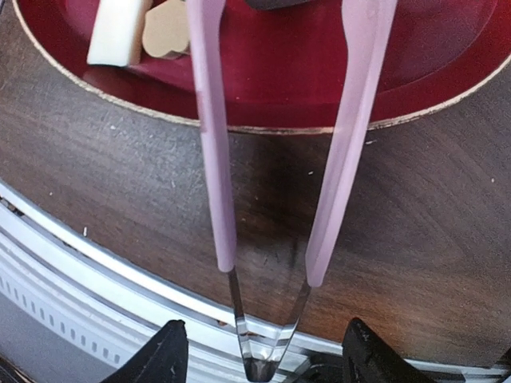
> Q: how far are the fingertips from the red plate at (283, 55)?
Approx. 11.3cm
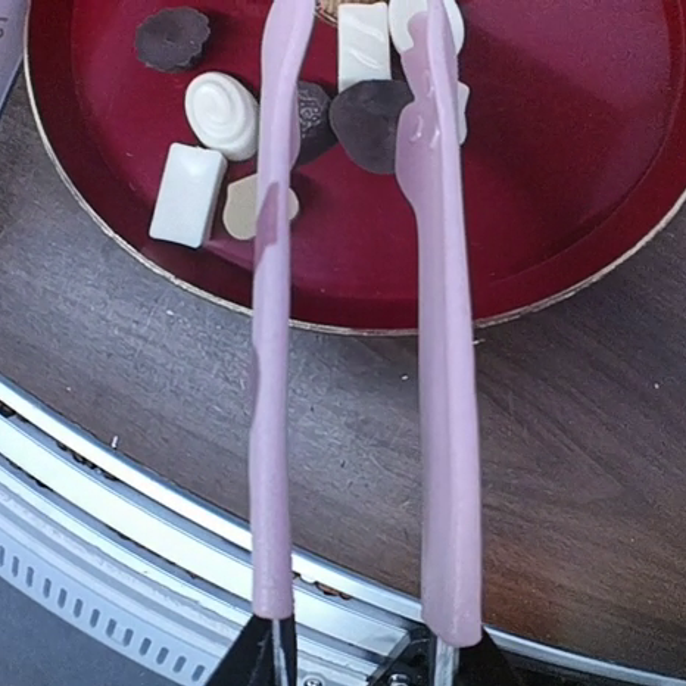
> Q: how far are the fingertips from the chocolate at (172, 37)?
Approx. 19.7cm
